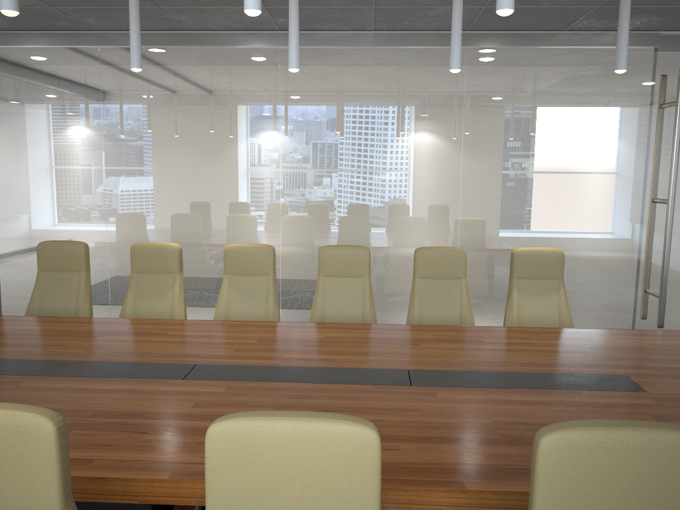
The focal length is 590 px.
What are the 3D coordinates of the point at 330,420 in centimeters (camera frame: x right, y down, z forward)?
(-2, 40, 144)

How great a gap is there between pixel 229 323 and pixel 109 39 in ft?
12.8

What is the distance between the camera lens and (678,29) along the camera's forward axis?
6.07m

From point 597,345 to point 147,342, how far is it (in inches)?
116

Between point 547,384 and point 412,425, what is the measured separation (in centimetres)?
94

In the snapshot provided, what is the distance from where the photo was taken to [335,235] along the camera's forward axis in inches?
261

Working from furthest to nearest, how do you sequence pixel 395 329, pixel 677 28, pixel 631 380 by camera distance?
pixel 677 28 > pixel 395 329 > pixel 631 380

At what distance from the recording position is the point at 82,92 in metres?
6.54

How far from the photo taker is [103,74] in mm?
6503

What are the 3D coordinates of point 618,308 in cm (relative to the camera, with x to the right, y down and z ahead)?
(312, 60, 659)

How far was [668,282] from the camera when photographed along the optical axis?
656 cm

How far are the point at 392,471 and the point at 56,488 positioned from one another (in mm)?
1183

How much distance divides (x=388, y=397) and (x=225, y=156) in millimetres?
4331

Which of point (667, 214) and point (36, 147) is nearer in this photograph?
point (667, 214)

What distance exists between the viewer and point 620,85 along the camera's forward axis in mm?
6268

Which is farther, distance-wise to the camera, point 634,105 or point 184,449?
point 634,105

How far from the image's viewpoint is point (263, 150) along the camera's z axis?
21.4 feet

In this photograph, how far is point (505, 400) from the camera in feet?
9.54

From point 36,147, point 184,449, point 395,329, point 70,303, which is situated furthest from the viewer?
point 36,147

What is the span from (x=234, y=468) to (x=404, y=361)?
215cm

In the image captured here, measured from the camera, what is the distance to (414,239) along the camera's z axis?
6593 millimetres

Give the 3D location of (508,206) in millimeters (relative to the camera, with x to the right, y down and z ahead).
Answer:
(1857, -538, 6495)
